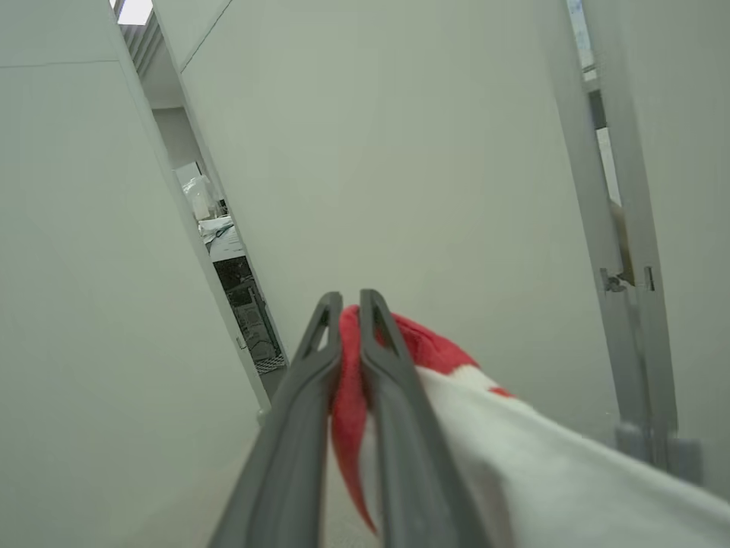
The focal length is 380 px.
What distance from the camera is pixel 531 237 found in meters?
0.612

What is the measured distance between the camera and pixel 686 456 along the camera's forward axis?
561mm

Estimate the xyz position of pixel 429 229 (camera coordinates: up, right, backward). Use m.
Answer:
(0.083, 0.121, -0.719)

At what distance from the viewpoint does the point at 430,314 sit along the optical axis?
782mm

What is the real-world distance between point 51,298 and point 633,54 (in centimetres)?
91.5

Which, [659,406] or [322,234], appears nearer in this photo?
[659,406]

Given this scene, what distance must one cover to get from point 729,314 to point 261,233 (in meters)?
0.973

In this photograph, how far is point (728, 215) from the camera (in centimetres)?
45.1

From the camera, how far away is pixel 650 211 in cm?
49.9

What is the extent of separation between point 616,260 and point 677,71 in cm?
24.5

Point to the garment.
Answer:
(350, 396)

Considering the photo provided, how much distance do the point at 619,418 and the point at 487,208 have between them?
15.46 inches

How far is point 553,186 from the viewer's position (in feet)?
1.834

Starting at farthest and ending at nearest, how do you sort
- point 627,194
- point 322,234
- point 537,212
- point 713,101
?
point 322,234 > point 537,212 > point 627,194 > point 713,101

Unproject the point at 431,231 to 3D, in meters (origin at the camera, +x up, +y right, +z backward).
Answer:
(0.079, 0.125, -0.719)

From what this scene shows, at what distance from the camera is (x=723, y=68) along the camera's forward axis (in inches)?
15.45

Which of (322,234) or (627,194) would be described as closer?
(627,194)

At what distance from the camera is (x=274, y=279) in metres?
1.069
